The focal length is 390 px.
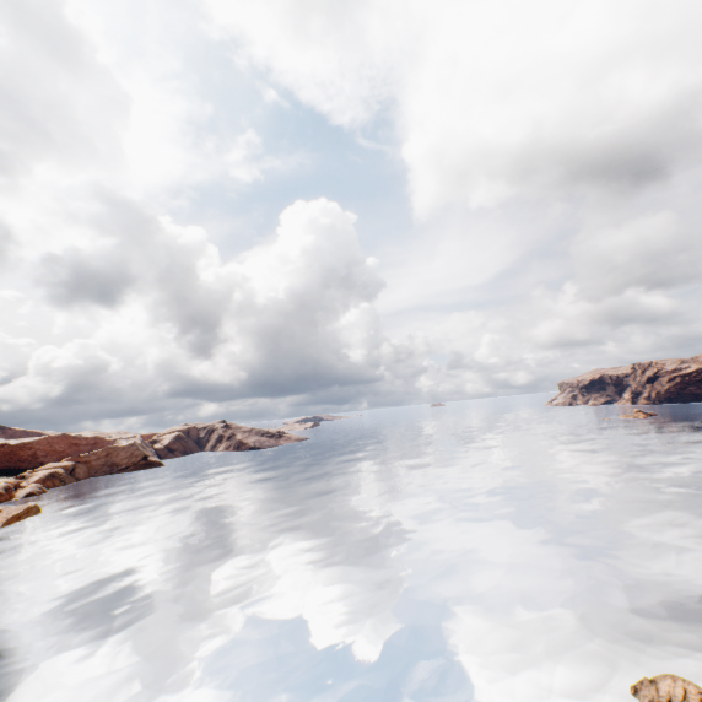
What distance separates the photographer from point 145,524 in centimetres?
4716

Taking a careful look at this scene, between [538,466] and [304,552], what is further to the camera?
[538,466]

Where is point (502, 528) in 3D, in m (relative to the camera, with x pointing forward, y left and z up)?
(32.04, -12.88, -15.29)

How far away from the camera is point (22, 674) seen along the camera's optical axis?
1987cm

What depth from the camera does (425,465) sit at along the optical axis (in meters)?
65.1

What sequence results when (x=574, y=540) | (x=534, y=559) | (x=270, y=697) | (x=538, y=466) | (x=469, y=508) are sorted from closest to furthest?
(x=270, y=697)
(x=534, y=559)
(x=574, y=540)
(x=469, y=508)
(x=538, y=466)

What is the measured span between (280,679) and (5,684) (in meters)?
14.2

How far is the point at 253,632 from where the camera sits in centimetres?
2094

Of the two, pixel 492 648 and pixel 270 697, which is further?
pixel 492 648

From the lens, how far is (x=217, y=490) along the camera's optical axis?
64196 mm

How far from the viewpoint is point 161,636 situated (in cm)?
2181

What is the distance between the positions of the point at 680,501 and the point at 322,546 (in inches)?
1269

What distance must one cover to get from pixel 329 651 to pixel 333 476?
46.4m

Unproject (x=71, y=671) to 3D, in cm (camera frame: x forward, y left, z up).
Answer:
(1955, 1401, -1633)

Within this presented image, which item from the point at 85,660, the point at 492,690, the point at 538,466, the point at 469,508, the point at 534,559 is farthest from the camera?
the point at 538,466

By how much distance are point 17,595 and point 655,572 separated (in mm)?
44721

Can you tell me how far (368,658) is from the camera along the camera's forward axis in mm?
17592

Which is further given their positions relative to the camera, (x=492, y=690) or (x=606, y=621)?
(x=606, y=621)

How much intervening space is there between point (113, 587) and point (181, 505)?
90.6 ft

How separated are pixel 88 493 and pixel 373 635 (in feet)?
252

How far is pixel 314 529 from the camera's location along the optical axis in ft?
124

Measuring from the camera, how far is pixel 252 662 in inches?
726

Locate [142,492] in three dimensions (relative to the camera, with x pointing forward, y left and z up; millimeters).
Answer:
(69998, 36758, -25809)
